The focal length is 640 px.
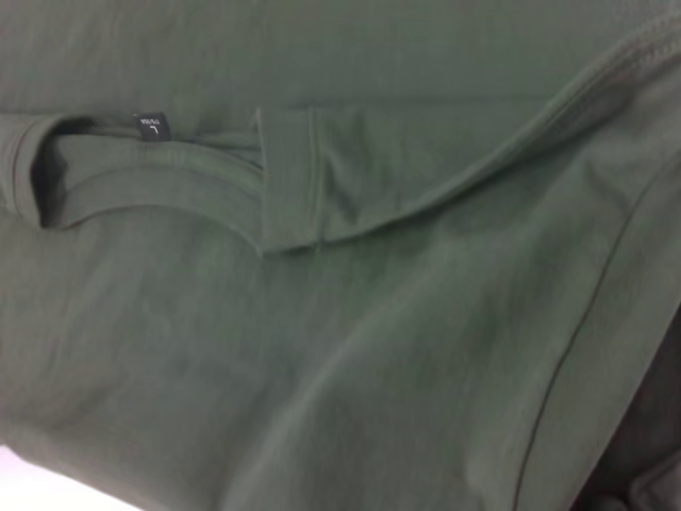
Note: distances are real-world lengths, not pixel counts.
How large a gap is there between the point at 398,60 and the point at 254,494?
0.18m

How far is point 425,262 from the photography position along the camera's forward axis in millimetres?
240

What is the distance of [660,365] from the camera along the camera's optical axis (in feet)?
0.65

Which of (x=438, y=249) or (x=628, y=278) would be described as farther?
(x=438, y=249)

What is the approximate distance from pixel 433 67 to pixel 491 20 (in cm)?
2.8

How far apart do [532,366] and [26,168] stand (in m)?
0.30

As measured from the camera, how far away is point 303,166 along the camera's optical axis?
280mm

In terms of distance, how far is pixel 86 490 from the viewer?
0.28 m

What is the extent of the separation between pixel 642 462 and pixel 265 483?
0.427 feet

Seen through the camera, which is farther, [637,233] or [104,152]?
[104,152]

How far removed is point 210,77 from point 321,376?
0.545 ft

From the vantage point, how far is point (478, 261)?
0.23 meters

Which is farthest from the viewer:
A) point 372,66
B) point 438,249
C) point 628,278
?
point 372,66

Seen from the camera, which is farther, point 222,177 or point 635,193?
point 222,177

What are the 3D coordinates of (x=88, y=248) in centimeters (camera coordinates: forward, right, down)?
(32.7, -13.0, -0.5)

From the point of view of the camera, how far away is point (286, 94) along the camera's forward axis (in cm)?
29.6

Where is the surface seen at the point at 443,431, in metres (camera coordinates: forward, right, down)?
(0.218, 0.033, 0.059)

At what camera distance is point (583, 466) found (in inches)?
7.75

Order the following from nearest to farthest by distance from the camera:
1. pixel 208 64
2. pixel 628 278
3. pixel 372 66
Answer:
pixel 628 278 → pixel 372 66 → pixel 208 64

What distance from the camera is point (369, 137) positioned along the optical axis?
0.879ft

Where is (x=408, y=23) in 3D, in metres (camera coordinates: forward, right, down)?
(0.275, 0.026, -0.099)

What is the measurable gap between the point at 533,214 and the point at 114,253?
0.20m

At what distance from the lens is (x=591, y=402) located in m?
0.20
